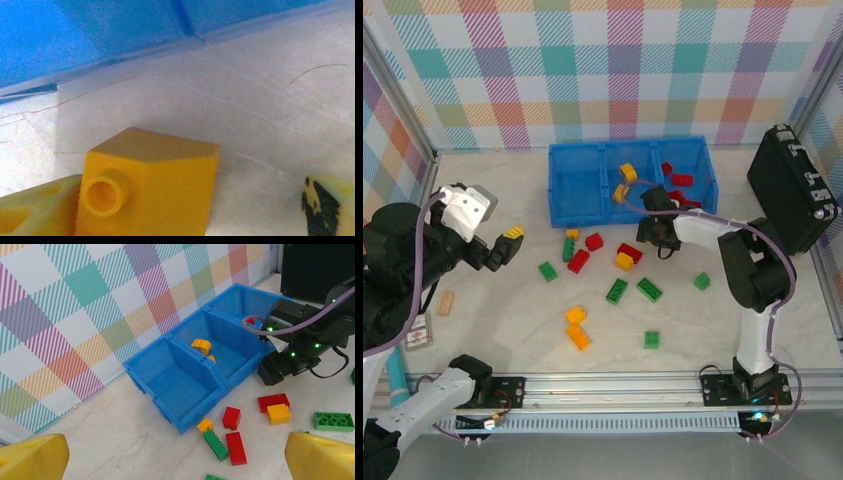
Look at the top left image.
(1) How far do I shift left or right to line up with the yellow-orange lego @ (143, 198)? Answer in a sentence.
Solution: Measured sideways from the fingers, the position of the yellow-orange lego @ (143, 198) is 1.3 centimeters to the left.
